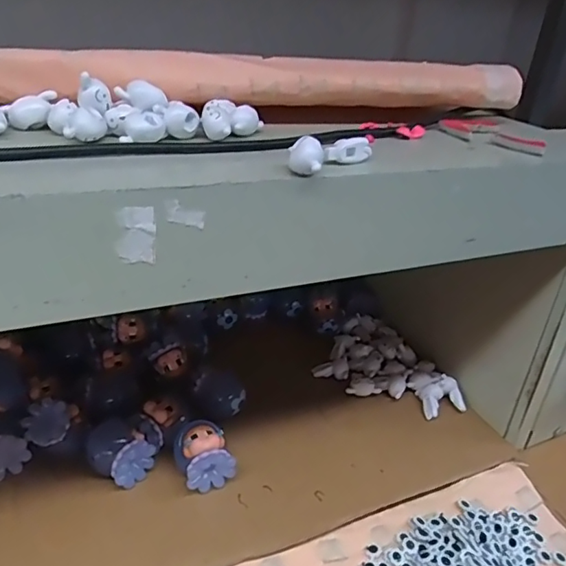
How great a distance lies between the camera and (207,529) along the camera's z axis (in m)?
0.382

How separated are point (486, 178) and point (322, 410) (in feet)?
0.896

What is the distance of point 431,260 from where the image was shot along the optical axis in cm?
31.8

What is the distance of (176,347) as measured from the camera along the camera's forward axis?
0.495 m

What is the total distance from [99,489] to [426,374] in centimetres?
32.3

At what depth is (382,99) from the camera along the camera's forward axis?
37.3 centimetres

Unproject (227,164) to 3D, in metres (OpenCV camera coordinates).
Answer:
(-0.028, -0.059, 0.264)

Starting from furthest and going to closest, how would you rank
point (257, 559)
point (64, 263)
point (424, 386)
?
point (424, 386)
point (257, 559)
point (64, 263)

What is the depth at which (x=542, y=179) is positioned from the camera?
1.121 ft

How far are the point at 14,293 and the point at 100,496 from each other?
23.2cm

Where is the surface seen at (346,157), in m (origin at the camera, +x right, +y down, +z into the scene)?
(0.034, -0.068, 0.285)

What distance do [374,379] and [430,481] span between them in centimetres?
11.7

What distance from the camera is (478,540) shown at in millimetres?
393

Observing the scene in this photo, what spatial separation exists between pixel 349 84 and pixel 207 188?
164 mm

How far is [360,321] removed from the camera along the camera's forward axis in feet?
2.016

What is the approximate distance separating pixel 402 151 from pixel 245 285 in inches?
5.75

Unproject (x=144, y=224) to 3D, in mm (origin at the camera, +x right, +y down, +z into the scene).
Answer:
(-61, -26, 232)

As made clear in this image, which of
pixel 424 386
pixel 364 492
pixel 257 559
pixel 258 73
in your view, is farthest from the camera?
pixel 424 386

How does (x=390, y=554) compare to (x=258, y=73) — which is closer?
(x=258, y=73)

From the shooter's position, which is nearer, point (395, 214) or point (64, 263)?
point (64, 263)

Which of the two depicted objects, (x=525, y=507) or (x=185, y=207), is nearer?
(x=185, y=207)

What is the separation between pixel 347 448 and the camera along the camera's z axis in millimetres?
460

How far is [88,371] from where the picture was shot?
1.545ft
